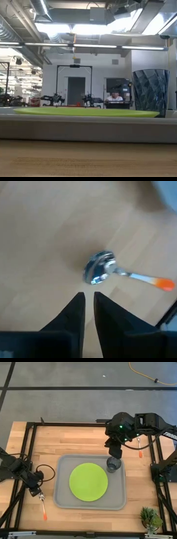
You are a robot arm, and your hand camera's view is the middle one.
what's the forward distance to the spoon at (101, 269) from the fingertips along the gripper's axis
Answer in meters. Roughly 0.049 m.
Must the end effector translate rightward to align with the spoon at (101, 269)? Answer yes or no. yes
